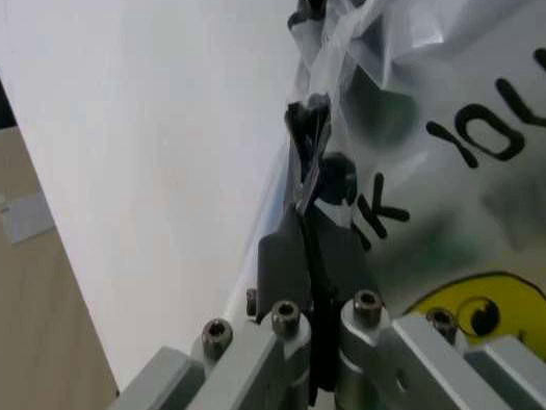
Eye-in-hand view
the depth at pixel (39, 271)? Approximately 1.867 m.
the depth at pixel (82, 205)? Approximately 0.675 m.
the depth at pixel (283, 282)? Approximately 0.103 m.
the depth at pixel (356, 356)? Approximately 0.089 m.
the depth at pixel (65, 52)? Approximately 0.588 m.
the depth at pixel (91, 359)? Approximately 1.905 m.
